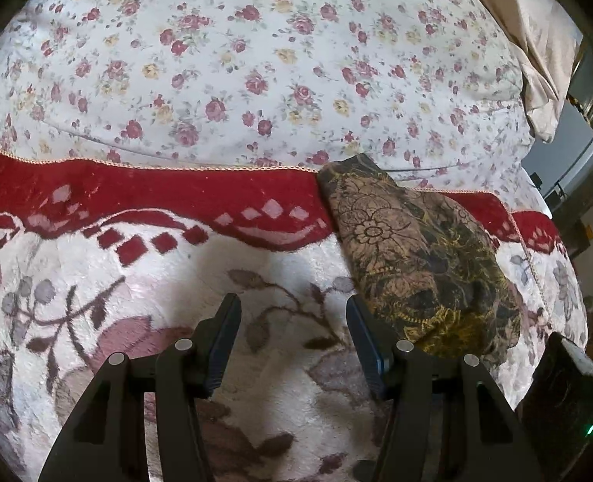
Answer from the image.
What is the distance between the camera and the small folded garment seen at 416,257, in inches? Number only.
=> 7.8
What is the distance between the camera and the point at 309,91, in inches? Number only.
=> 10.7
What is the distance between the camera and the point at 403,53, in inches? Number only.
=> 11.2
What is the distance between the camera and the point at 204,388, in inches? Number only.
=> 2.4
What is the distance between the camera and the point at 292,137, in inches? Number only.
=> 11.7
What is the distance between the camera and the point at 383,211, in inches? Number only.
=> 9.4
